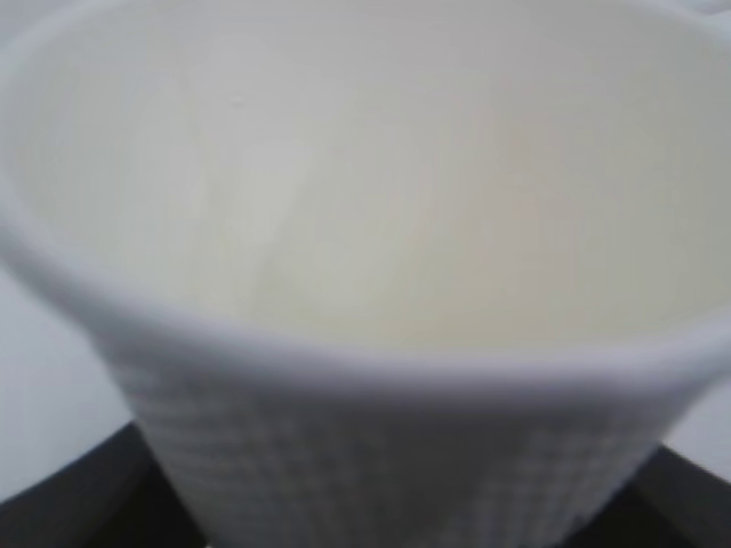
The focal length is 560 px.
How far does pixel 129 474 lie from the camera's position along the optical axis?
7.5 cm

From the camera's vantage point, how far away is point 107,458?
7.8 centimetres

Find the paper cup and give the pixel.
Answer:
(377, 297)

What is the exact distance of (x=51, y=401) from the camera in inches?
6.49

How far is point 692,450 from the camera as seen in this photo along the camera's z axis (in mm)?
158

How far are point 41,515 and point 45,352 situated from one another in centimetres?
13.0

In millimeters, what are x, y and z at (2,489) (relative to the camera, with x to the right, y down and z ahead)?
(-94, 59, 144)

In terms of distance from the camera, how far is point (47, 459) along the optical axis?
151 mm

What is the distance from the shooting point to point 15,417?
0.160 metres

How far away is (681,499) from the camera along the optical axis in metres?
0.070

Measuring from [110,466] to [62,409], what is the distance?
103 mm

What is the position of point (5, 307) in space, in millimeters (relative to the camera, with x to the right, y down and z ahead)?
(-124, 17, 193)

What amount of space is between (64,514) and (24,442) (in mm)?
108

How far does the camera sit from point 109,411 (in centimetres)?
16.5
